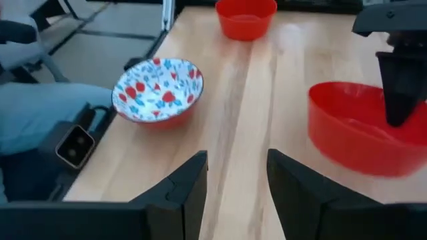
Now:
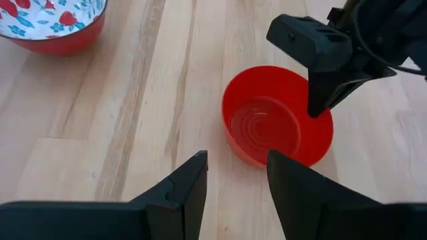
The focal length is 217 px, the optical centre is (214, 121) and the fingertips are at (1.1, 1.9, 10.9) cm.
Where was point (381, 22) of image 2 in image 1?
out of view
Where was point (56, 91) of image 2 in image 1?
[155, 158]
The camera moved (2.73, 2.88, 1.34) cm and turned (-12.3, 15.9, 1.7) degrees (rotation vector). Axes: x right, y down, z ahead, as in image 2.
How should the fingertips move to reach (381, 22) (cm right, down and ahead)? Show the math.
Match in image 1: out of view, so can't triangulate
Depth by eye ~ 15.5 cm
Right of the camera ~ 12.1 cm
Down from the camera ~ -7.2 cm
Offset = (right, down, depth) - fingertips = (12.1, -7.2, 15.5) - (1.1, 1.9, 10.9) = (11.0, -9.1, 4.6) cm
If I closed now, would that point be between the fingertips? no
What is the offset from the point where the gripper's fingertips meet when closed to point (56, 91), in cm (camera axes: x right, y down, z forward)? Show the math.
Match in image 1: (155, 158)
Lens distortion: small, but the point shifts too little to triangulate reliably
Depth by eye ~ 23.8 cm
Right of the camera ~ -17.6 cm
Down from the camera ~ -3.4 cm
Offset = (right, down, depth) - fingertips = (-17.6, -3.4, 23.8) - (1.1, 1.9, 10.9) = (-18.7, -5.3, 12.9) cm
If I closed now, would that point be between the fingertips? no
